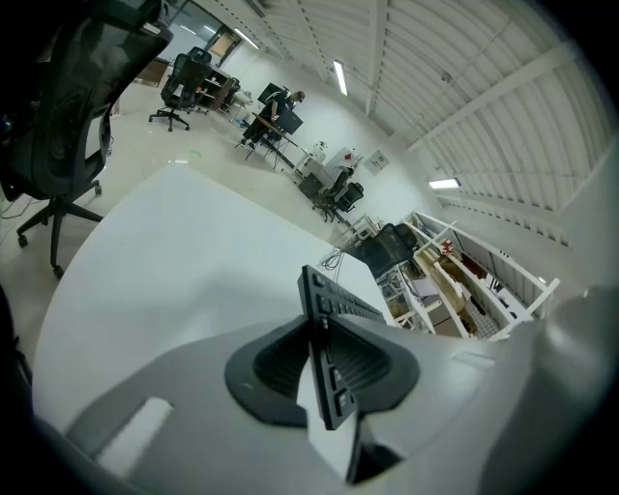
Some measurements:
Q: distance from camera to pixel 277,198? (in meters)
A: Around 2.18 meters
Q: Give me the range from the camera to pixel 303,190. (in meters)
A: Around 3.19 meters
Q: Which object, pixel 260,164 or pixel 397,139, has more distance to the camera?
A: Pixel 397,139
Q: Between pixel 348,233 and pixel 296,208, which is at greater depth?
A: Pixel 348,233
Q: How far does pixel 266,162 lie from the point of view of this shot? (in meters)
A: Around 2.83 meters
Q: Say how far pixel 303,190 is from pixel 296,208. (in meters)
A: Around 0.95 meters
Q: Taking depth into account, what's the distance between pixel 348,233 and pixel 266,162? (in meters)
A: Around 2.54 meters
